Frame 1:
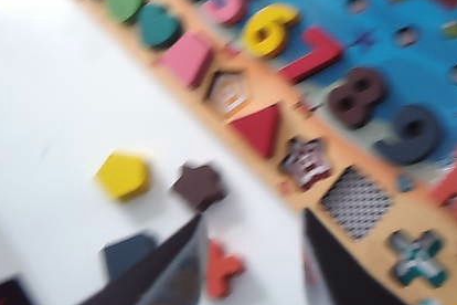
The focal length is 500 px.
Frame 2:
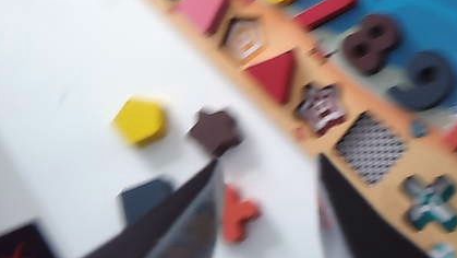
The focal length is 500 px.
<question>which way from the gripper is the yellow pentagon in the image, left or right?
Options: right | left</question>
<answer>left</answer>
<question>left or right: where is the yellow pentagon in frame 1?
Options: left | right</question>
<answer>left</answer>
